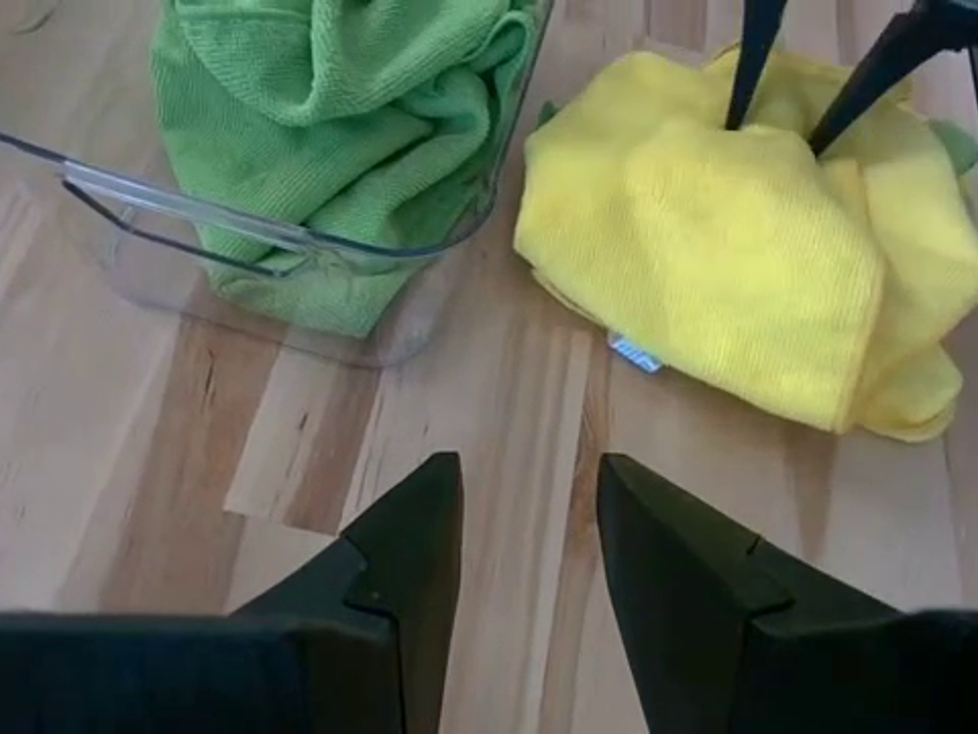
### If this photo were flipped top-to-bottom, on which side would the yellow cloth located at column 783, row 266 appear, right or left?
Right

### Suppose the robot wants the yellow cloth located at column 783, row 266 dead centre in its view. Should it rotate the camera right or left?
Right

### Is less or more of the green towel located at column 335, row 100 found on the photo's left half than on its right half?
More

